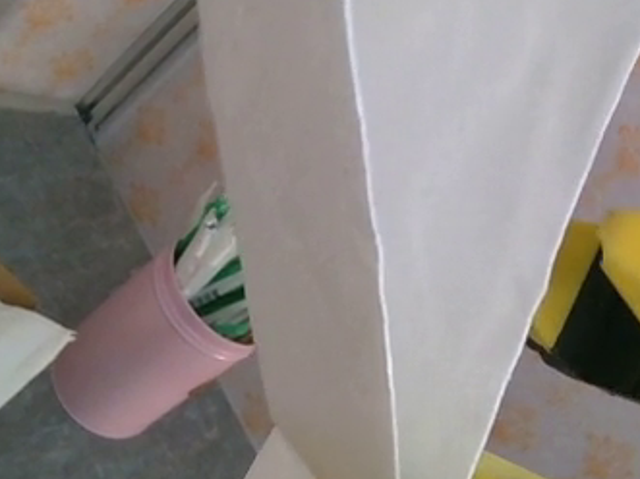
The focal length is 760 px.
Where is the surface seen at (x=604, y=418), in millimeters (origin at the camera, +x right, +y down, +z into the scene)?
(259, 163, 672)

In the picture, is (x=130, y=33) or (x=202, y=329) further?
(x=130, y=33)

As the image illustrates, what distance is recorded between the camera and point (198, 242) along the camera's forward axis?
0.58 meters

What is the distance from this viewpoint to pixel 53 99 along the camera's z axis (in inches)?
35.26

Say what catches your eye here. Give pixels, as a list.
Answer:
- sheet (393, 126)

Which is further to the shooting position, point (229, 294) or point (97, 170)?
point (97, 170)

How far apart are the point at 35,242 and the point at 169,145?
0.22 metres

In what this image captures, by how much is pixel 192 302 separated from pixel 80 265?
202mm

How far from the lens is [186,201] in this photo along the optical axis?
902 millimetres

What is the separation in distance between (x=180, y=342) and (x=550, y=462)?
1.180ft

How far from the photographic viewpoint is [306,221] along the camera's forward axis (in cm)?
7.4

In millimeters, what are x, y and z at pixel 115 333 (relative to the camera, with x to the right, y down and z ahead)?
(-158, 73, 626)

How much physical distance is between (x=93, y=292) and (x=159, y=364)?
169 mm

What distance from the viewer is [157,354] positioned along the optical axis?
1.999 ft

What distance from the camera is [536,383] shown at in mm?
700

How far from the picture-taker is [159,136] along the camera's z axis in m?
0.92

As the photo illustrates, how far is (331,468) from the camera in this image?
0.241 feet

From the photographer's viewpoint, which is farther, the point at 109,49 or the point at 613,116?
the point at 109,49
